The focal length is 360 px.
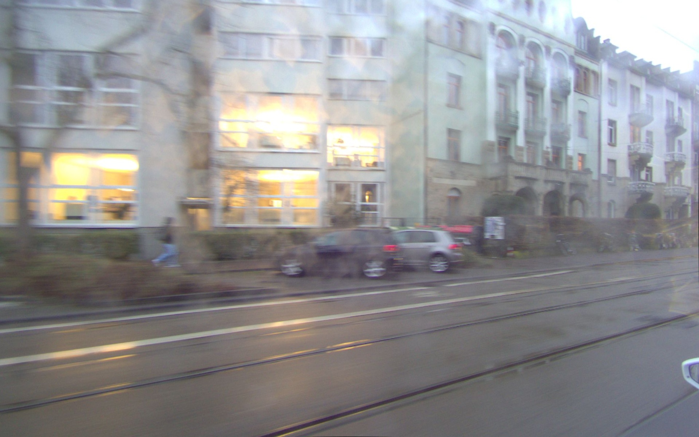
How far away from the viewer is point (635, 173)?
35.0 m

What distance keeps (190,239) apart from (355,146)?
521 inches

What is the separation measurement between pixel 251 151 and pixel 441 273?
458 inches

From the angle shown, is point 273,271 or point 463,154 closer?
point 273,271

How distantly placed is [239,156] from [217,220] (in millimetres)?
3291

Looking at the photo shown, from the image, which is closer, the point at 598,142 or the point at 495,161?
the point at 495,161

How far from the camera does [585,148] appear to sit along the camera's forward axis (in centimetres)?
3086

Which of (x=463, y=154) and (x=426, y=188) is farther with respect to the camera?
(x=463, y=154)

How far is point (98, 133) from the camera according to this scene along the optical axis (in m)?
14.1

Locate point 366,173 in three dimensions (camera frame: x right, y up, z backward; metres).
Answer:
(0.93, 3.06, -24.14)

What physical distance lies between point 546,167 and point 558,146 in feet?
17.3

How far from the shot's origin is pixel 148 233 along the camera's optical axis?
14779mm

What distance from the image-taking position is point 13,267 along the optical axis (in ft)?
26.3

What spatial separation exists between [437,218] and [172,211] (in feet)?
48.6

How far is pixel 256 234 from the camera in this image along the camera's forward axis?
15.1 m

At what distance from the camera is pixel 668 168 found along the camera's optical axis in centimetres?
3898

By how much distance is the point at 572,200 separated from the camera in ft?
97.9

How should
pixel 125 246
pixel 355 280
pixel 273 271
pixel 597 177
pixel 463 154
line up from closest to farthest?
pixel 355 280
pixel 273 271
pixel 125 246
pixel 463 154
pixel 597 177

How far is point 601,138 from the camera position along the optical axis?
31933 millimetres

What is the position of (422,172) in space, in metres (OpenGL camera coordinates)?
(4.28, 2.84, -21.69)

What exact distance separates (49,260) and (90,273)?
1680 mm

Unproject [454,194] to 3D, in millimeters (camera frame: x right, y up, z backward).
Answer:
(6709, 1693, -23394)

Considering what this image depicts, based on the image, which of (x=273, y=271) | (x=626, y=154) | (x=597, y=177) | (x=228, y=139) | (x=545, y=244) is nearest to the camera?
(x=273, y=271)
